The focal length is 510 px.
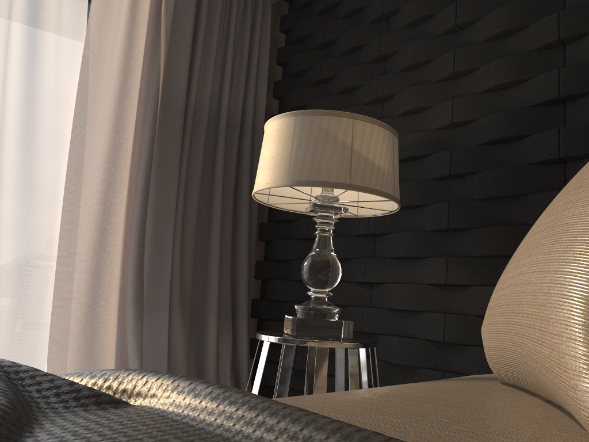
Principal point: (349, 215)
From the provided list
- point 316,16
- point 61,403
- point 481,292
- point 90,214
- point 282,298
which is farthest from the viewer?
point 316,16

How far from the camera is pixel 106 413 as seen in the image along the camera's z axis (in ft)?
1.00

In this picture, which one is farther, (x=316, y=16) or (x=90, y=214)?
(x=316, y=16)

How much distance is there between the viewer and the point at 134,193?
2.18 meters

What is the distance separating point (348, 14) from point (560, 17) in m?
1.13

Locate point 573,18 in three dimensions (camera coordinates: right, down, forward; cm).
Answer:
(71, -63, 162)

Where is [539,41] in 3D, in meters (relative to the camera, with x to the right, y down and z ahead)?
(0.63, -0.58, 1.69)

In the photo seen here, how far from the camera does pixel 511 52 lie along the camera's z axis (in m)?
1.80

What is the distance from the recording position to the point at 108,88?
2.18m

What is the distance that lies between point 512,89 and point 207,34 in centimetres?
166

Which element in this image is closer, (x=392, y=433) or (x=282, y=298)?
(x=392, y=433)

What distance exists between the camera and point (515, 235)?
1.63 metres

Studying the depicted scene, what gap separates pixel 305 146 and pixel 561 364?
1.14 metres

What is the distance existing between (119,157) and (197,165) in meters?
0.40

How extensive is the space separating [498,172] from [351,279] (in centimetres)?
78

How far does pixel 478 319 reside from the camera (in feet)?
5.56

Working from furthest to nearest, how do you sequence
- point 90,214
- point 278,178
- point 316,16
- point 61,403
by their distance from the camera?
point 316,16 > point 90,214 > point 278,178 > point 61,403

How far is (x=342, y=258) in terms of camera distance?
2189 mm

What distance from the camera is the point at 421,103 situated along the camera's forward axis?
2011mm

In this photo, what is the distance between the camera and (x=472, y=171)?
1.80 metres

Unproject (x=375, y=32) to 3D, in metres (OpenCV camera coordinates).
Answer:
(0.12, -0.84, 2.33)

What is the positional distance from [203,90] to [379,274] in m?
1.34

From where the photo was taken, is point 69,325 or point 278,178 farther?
point 69,325
